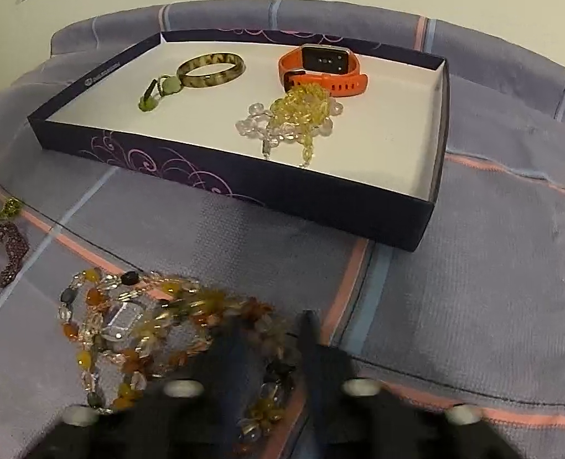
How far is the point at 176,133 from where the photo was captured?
220 mm

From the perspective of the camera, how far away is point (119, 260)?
0.503 ft

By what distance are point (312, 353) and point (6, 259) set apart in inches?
7.42

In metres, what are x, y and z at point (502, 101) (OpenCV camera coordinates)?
(0.197, -0.116, 0.242)

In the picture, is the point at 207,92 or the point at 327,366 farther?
the point at 207,92

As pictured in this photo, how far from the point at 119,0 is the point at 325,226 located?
52.6cm

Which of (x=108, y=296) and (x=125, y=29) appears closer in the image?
(x=108, y=296)

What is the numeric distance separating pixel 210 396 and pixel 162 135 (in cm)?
19.2

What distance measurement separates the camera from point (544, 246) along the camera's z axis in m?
0.144

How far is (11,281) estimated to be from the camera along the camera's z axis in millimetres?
146

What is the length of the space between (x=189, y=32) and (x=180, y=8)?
116mm

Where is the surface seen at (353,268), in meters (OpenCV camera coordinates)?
(0.031, 0.017, 0.144)

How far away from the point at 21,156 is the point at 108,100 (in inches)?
3.74

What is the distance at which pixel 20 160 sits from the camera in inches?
8.85

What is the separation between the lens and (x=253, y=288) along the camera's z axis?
0.140m

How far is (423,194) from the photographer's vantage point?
16.5 centimetres

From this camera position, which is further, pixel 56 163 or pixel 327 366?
pixel 56 163

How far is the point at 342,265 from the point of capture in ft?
0.478

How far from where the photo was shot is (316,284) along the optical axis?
0.461ft

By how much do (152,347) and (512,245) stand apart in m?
0.176

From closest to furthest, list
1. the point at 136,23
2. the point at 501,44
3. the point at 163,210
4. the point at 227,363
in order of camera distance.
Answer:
the point at 227,363
the point at 163,210
the point at 501,44
the point at 136,23

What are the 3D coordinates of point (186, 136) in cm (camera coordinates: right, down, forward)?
(-6.4, -6.4, 21.8)

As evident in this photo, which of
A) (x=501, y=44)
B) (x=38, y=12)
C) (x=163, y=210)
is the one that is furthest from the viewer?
(x=38, y=12)
